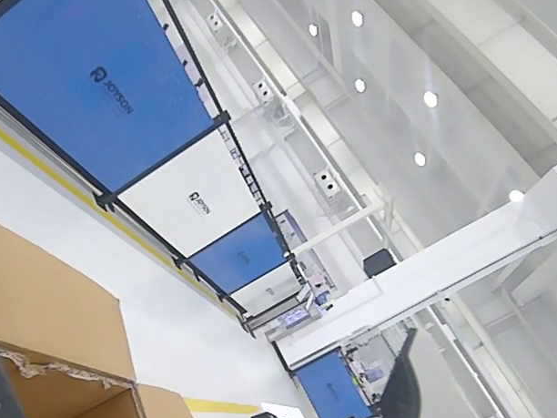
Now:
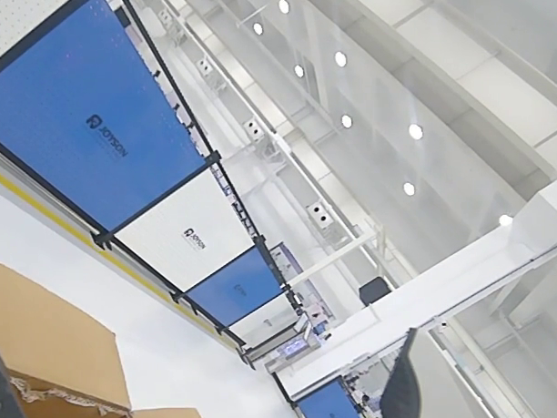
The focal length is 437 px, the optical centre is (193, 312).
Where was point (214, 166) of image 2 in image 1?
[222, 127]
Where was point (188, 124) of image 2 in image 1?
[197, 81]
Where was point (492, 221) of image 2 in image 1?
[503, 196]
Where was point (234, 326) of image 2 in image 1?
[236, 294]
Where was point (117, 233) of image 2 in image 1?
[121, 194]
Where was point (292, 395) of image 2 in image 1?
[291, 364]
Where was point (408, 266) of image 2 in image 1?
[414, 238]
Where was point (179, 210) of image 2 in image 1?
[185, 173]
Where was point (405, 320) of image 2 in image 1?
[408, 292]
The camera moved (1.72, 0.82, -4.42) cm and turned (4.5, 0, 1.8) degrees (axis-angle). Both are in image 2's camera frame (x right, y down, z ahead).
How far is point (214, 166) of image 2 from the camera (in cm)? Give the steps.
Match in image 1: (222, 127)
Lens distortion: small
Corrected for the turn = (222, 127) rotated by (-4.5, 0, -1.8) degrees = (216, 165)
Parallax in x = 216 - 214 = 2 px, too small to triangulate
Estimated depth ≈ 346.4 cm
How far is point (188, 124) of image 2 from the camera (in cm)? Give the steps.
Match in image 1: (197, 81)
Lens distortion: small
Corrected for the turn = (197, 81) rotated by (-4.5, 0, -1.8) degrees = (190, 123)
Parallax in x = 190 - 188 = 2 px, too small to triangulate
Estimated depth ≈ 305.1 cm
